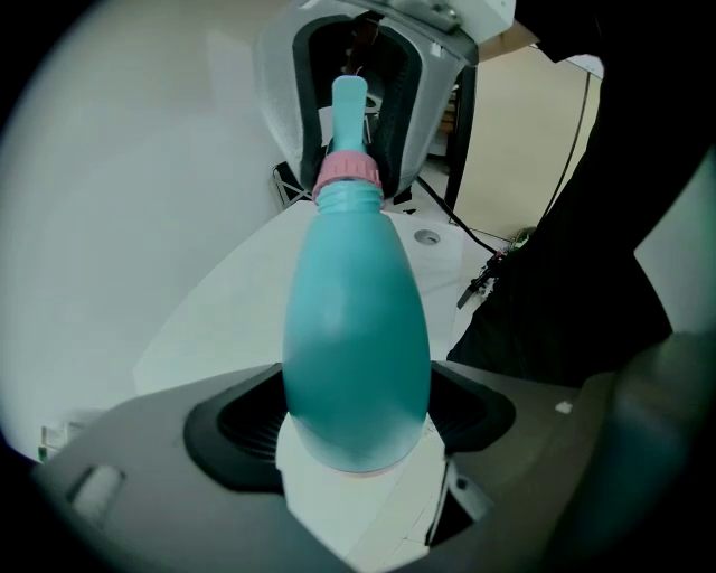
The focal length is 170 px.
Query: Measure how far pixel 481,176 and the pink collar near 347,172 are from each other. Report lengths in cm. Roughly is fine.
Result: 190
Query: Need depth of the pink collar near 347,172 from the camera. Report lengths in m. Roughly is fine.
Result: 0.06
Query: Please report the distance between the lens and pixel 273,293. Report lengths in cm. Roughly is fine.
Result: 34
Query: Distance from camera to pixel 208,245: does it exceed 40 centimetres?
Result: Yep
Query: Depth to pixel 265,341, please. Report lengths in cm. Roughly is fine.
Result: 28
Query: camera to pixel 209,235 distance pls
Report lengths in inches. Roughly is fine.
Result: 33
